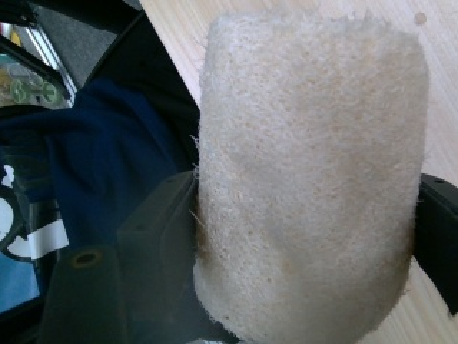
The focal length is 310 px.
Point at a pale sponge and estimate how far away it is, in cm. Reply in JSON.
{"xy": [314, 80], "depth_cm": 6.4}
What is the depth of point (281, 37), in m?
0.064
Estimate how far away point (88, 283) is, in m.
0.057
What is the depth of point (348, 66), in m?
0.064
